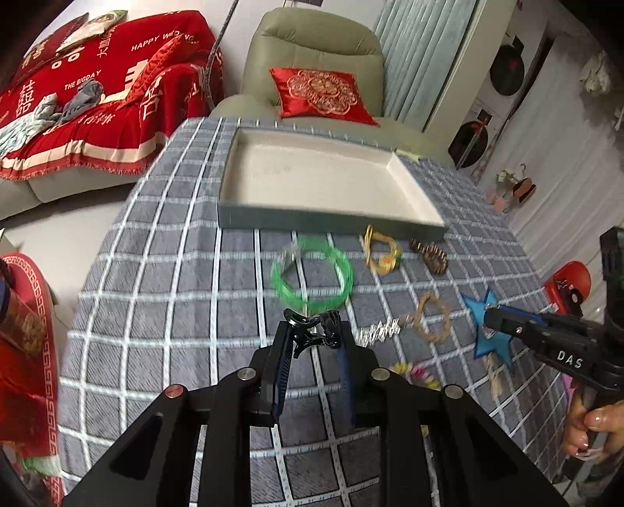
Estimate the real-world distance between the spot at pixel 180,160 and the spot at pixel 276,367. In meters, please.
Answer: 0.337
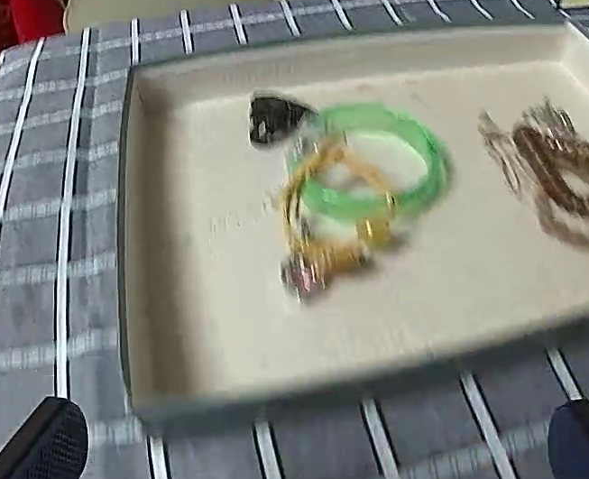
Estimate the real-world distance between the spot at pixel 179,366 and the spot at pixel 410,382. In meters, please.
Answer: 0.087
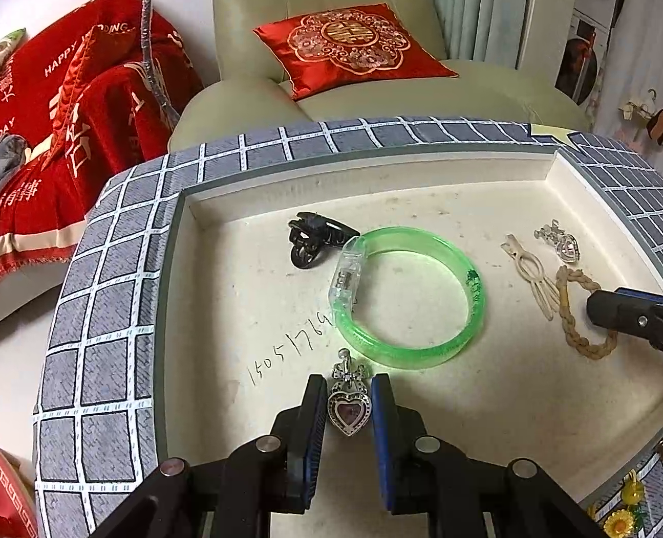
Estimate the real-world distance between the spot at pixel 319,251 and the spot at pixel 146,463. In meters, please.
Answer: 0.144
